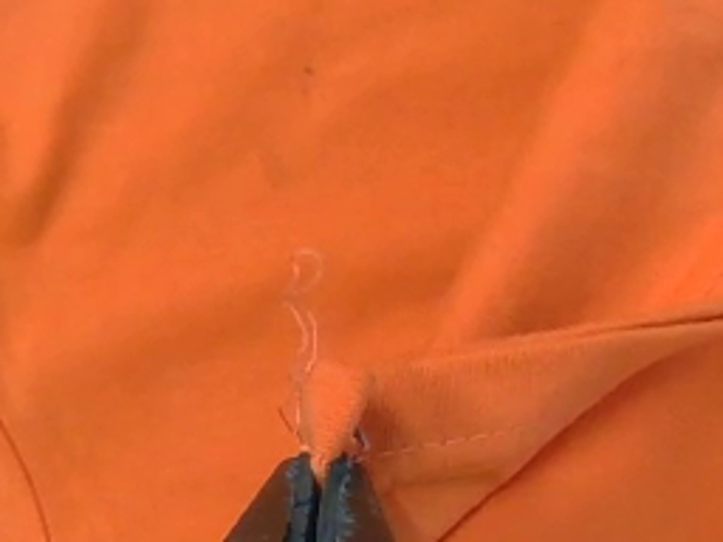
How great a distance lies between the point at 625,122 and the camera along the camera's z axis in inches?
8.87

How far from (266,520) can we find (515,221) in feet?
0.410

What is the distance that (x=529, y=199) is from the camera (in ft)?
0.749

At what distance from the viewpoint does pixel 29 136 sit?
0.273 m

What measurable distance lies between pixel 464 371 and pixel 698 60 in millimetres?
88

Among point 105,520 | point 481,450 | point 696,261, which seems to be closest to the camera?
point 481,450

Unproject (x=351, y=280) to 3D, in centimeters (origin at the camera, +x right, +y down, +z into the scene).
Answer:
(-0.2, 0.3, 25.8)

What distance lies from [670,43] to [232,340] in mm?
117

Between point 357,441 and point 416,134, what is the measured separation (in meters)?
0.117

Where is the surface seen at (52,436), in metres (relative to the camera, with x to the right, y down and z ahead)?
(-0.075, 0.040, 0.267)

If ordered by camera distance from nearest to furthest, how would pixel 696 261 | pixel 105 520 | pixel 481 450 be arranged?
pixel 481 450 → pixel 696 261 → pixel 105 520

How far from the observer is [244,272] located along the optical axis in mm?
262

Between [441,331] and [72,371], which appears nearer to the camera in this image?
[441,331]

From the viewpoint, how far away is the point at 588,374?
0.664 feet

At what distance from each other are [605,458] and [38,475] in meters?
0.135

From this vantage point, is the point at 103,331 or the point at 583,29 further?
the point at 103,331

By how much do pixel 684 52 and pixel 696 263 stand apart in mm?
43

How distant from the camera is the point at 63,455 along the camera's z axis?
0.872 ft

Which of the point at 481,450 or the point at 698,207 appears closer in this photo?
the point at 481,450

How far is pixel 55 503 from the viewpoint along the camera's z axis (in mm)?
266

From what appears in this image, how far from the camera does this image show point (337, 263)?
258 millimetres

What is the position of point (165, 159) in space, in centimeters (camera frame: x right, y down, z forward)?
(-4.7, -2.6, 26.8)

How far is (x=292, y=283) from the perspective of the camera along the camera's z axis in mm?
260
